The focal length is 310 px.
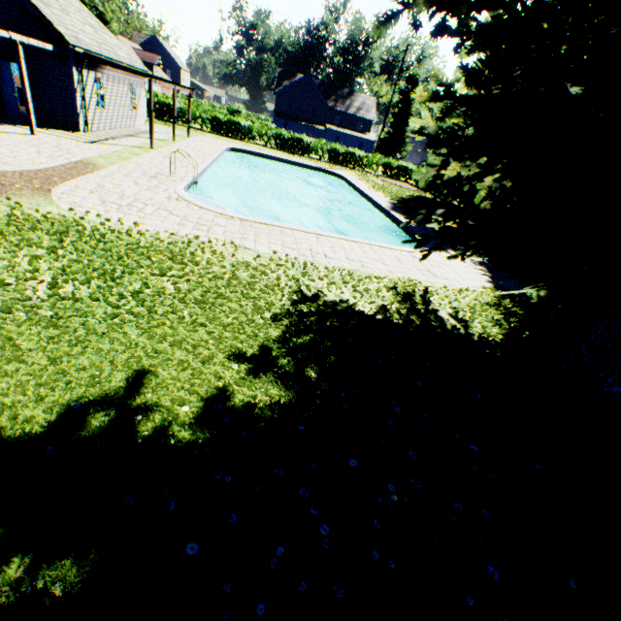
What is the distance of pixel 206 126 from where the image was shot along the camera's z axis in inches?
1244

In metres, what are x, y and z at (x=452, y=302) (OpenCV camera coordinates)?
(3.62, -0.21, 7.91)

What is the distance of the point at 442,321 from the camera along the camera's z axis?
6805 mm

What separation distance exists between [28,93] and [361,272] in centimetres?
1450

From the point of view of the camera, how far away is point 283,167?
27.2 metres

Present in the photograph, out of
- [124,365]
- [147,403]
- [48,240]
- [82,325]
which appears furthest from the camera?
[48,240]

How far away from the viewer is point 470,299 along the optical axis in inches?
325

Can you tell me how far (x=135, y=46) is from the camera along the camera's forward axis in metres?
54.9

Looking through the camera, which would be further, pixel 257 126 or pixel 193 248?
pixel 257 126

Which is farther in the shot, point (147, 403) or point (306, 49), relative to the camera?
point (306, 49)

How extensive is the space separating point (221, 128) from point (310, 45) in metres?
61.5

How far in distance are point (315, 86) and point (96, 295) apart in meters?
70.6

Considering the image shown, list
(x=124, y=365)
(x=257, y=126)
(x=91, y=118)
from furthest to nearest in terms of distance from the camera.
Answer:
(x=257, y=126)
(x=91, y=118)
(x=124, y=365)

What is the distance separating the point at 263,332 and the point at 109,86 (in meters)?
20.7

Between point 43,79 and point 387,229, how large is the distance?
17.6m

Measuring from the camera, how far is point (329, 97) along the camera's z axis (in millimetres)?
63438

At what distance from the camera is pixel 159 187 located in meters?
10.4

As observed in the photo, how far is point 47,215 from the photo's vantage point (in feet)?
21.3

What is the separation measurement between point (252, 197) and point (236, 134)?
12518 millimetres

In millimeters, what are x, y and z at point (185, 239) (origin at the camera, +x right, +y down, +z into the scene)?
(-2935, -1679, 7309)

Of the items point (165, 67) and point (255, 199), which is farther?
point (165, 67)

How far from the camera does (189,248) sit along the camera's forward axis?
6902 millimetres

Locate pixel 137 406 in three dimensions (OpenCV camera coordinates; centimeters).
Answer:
(-180, 100, 323)
